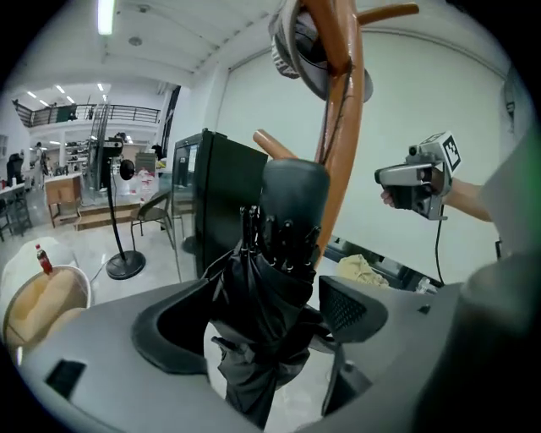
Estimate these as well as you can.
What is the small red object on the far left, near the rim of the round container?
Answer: It looks like a small bottle with a red label and a red cap.
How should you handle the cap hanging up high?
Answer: Grip it gently by the brim and lift it off the peg.
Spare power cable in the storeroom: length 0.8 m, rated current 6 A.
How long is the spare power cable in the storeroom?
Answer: 0.8 m
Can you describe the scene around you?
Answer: You are in a bright, white-walled indoor space that looks like a workshop or lab, with a railed upper level in the background. A folded black umbrella is right in front of you by an orange-brown wooden stand with a cap hanging on it. On the right, a hand holds a grey device with a black-and-white marker on it, and tables, a chair and a round-based stand are off to the left.
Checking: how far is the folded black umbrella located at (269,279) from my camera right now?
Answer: about 83 millimeters
